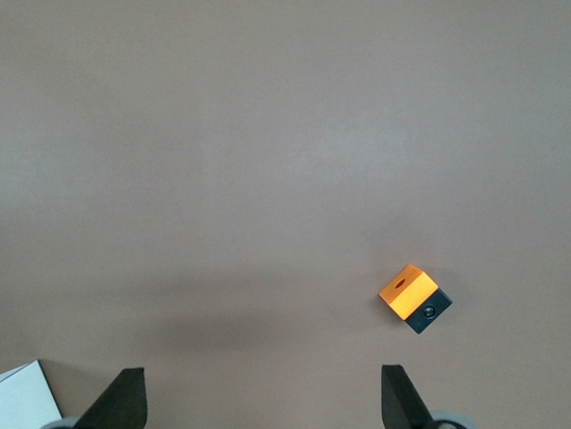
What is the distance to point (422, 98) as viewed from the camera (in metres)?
0.651

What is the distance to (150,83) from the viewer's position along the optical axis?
659mm

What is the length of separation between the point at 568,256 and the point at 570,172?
0.450 feet

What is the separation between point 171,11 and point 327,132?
315 millimetres

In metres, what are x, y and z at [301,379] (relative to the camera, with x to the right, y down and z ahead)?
(0.027, 0.282, 0.675)

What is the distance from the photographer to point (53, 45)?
659mm

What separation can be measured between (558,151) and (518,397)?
16.53 inches

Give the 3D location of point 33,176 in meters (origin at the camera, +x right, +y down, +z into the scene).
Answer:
(-0.419, -0.064, 0.670)

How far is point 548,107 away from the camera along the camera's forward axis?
645 millimetres

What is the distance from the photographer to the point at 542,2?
0.638 m

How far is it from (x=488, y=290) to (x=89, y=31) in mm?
780

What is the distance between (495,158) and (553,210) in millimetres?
130

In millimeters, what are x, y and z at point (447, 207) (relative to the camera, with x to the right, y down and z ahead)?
(267, -12, 656)

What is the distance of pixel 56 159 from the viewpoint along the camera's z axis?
66.8 centimetres

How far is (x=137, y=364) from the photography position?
2.225ft

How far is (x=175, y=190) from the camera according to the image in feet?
2.184

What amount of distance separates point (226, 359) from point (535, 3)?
76.6 centimetres

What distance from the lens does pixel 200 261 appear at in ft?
2.196
